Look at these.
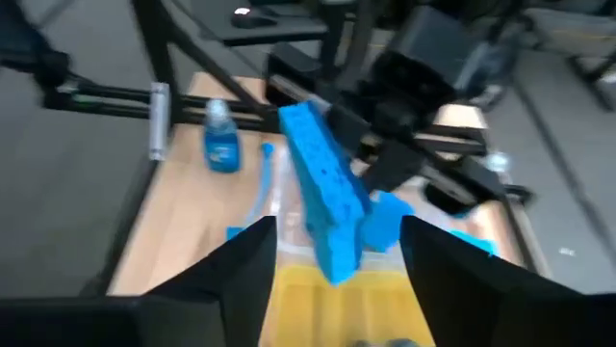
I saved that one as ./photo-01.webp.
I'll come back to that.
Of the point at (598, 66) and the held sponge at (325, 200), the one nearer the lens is the held sponge at (325, 200).
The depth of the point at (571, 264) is 1.60 m.
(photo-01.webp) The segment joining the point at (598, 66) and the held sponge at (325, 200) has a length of 3.60 m.
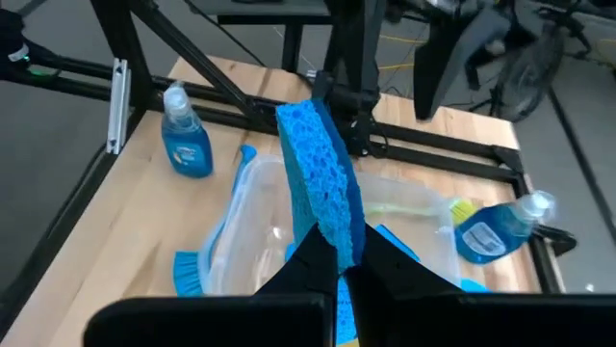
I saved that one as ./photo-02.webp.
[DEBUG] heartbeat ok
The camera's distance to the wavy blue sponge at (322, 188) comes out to 0.09 m.
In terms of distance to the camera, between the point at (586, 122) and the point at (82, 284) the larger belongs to the point at (586, 122).
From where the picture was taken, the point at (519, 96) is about 1.82 m away.
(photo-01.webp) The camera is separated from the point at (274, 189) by 0.61 m.
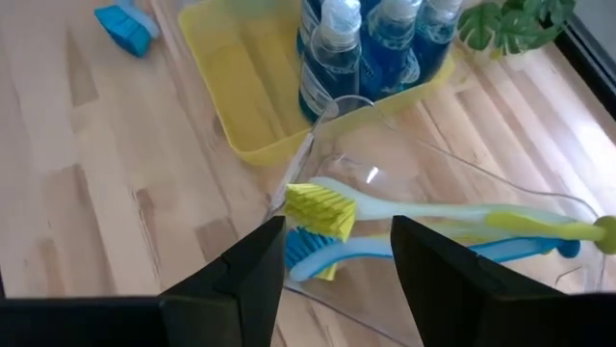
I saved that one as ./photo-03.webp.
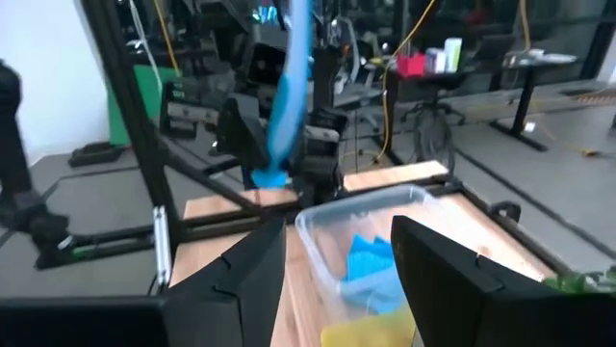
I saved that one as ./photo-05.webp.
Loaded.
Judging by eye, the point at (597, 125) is 3.18 m from the camera.
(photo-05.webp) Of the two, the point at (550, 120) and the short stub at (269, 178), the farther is the point at (550, 120).
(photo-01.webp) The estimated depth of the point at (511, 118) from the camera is 2.27 m.
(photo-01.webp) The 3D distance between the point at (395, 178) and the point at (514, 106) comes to 2.65 m.
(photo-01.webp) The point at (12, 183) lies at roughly 1.44 m from the camera.
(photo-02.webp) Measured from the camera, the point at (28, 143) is 1.42 m away.
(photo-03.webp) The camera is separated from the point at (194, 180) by 0.34 m.
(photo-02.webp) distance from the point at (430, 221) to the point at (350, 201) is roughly 0.34 m
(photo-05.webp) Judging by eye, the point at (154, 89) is 3.28 m from the camera.
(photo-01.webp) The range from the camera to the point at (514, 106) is 2.36 m.
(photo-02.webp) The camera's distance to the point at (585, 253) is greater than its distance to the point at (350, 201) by 1.49 m.
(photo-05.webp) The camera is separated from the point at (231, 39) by 0.32 m.
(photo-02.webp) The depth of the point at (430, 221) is 0.39 m.
